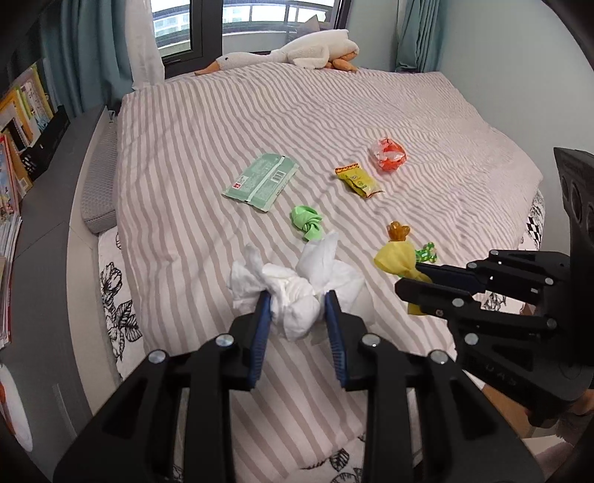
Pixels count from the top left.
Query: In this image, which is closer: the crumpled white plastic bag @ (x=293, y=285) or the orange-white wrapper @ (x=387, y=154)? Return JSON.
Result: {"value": "crumpled white plastic bag"}
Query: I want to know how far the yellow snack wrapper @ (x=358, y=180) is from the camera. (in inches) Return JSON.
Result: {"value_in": 15.8}
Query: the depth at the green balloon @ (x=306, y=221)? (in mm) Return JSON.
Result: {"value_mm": 343}
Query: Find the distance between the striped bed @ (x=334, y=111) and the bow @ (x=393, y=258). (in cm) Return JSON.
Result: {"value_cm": 63.1}
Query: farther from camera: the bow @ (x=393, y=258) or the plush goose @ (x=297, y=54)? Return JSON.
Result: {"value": "plush goose"}
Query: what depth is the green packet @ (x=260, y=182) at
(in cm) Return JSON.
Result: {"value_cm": 39.1}
